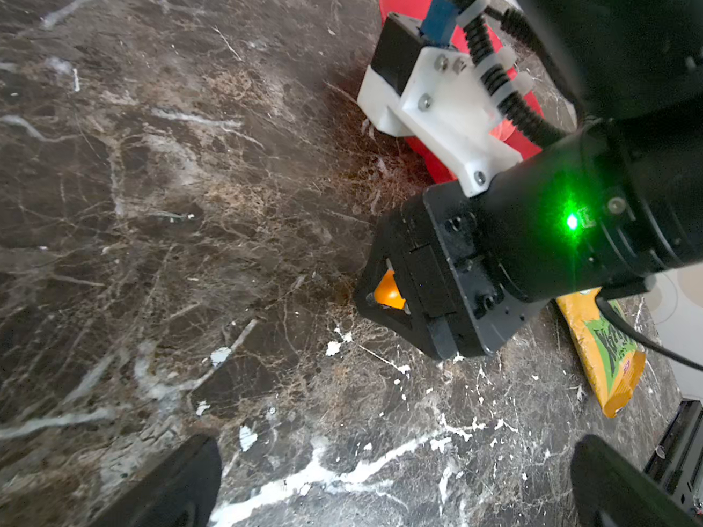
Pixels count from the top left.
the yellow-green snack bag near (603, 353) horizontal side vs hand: Right.
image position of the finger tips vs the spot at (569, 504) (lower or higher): Higher.
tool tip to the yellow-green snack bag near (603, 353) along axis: 24.4 centimeters.
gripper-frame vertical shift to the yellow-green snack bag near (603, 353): Down 18.7 centimeters.
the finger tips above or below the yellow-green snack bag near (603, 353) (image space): Below.
